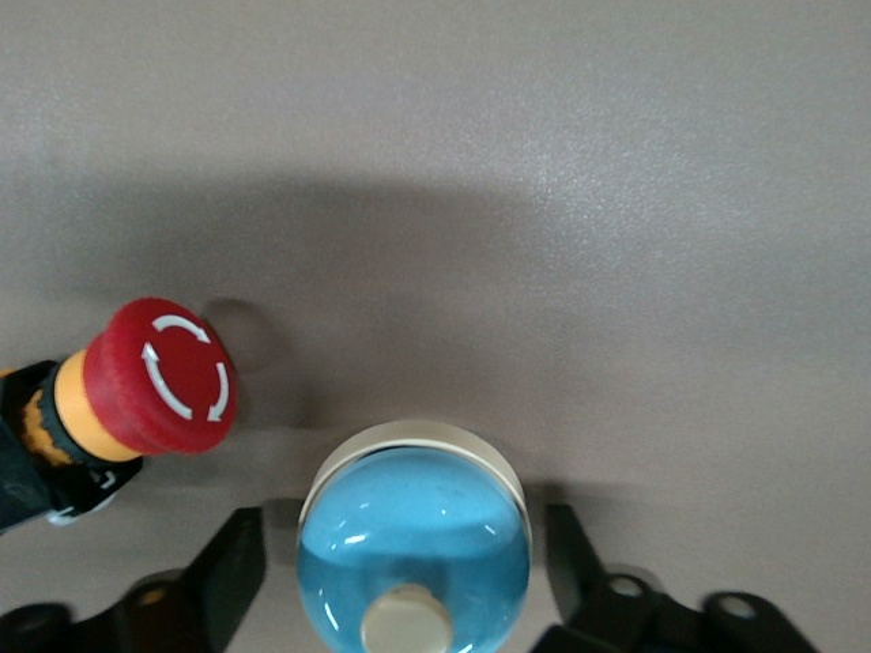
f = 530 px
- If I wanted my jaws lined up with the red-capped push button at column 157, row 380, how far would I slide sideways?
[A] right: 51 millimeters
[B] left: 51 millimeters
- [B]
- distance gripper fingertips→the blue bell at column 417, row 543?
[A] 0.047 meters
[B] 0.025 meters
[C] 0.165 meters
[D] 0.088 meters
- [A]
